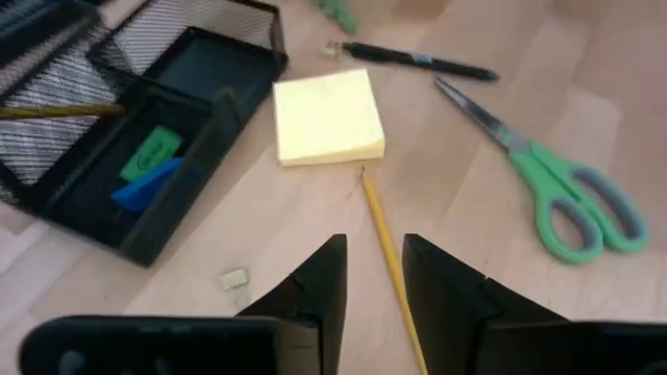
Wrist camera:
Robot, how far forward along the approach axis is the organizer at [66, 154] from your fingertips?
around 129 millimetres
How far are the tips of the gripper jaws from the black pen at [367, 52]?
around 246 millimetres
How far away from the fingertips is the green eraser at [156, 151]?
around 193 millimetres
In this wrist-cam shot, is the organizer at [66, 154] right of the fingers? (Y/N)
N
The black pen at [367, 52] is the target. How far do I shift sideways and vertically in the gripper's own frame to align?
right by 17 millimetres, up by 69 millimetres
